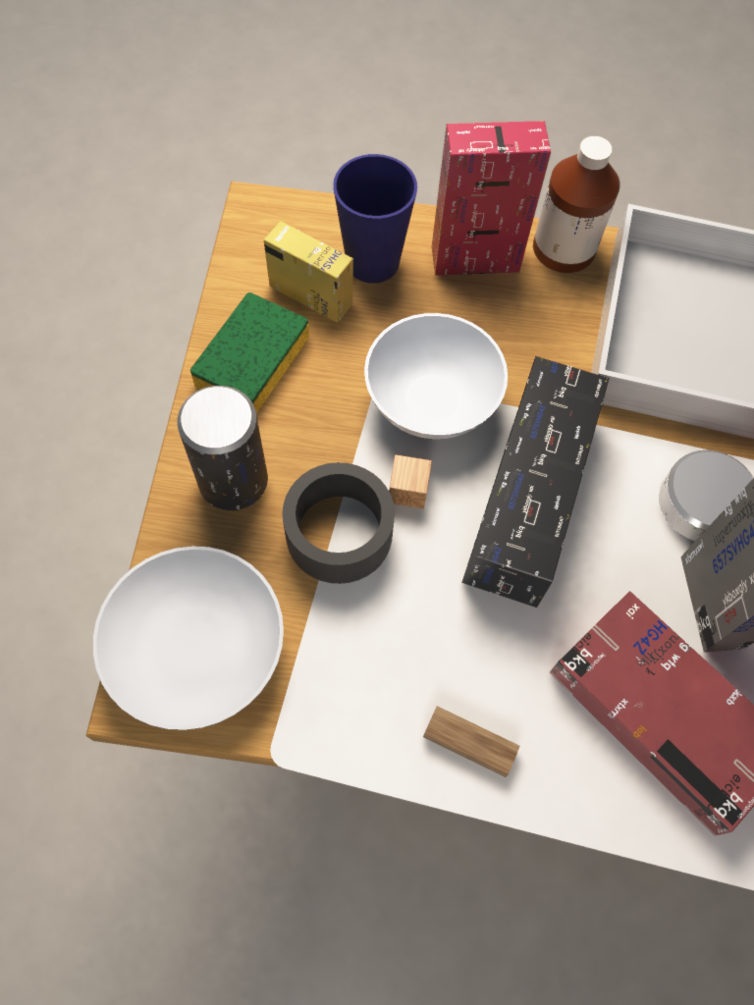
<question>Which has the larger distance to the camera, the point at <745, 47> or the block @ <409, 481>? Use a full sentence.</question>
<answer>Between the point at <745, 47> and the block @ <409, 481>, the object deeper in the scene is the point at <745, 47>.</answer>
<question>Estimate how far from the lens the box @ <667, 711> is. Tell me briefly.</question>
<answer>Measured from the camera, the box @ <667, 711> is 29.1 inches away.</answer>
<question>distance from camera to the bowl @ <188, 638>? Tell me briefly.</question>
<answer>The bowl @ <188, 638> lies at roughly 31.1 inches from the camera.</answer>
